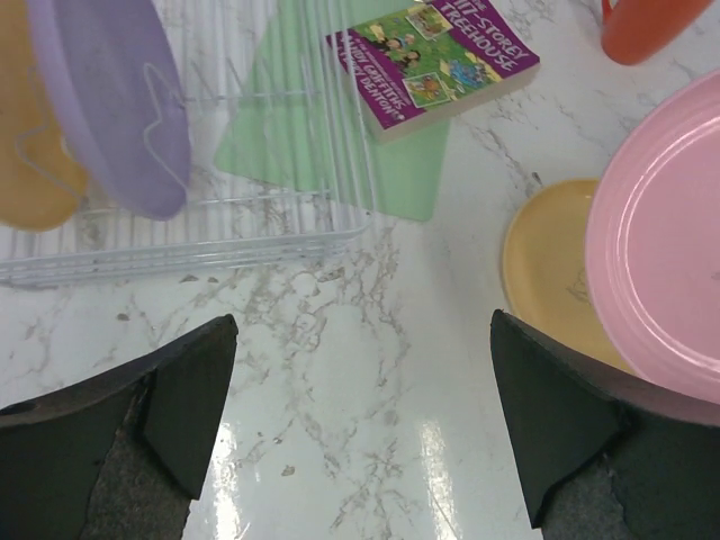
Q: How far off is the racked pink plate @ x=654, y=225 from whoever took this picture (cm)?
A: 25.2 centimeters
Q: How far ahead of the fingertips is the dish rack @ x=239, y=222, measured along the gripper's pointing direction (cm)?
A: 21.5 centimeters
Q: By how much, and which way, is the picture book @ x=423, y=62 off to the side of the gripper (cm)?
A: right by 6.2 centimeters
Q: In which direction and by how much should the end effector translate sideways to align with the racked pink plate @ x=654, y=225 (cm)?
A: right by 16.8 centimeters
